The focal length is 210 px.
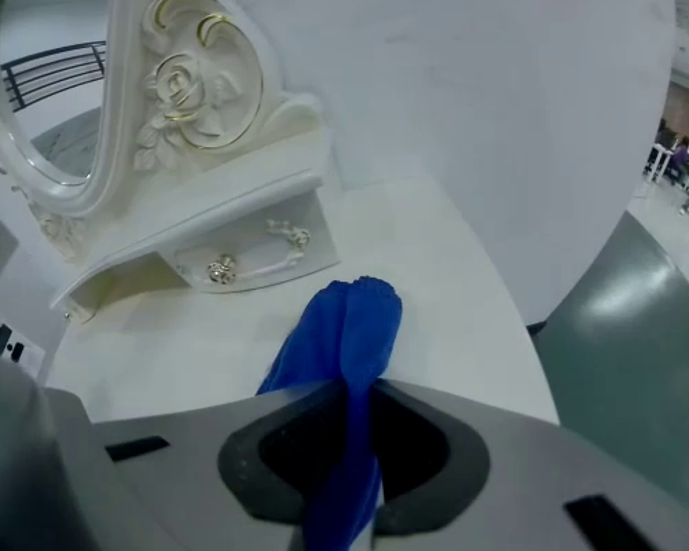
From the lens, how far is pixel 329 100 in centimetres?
19.6

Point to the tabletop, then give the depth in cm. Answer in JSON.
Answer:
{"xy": [436, 264], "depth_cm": 16.3}

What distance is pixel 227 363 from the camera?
15.2 cm

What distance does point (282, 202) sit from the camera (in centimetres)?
13.3

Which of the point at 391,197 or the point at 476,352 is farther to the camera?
the point at 391,197

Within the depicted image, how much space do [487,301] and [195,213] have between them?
8.55 inches

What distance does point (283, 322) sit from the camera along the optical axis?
0.164 metres

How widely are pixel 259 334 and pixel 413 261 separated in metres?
0.143

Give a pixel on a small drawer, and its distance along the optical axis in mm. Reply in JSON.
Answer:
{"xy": [250, 256], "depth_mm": 161}

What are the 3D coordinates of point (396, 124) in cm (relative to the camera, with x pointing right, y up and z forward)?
(6.0, 18.2, 21.4)

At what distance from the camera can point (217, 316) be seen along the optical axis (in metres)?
0.187

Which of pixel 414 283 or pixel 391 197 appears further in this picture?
pixel 391 197

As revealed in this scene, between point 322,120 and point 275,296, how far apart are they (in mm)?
181

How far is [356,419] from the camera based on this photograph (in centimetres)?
9.6

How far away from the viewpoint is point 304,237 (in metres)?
0.157

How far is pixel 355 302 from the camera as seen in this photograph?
0.410 ft

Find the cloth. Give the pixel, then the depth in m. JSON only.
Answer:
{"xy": [350, 348], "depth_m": 0.110}

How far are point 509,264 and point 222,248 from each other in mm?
530

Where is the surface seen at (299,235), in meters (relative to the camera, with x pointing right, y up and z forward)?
(-0.034, 0.030, 0.155)

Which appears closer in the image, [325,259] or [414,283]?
[414,283]
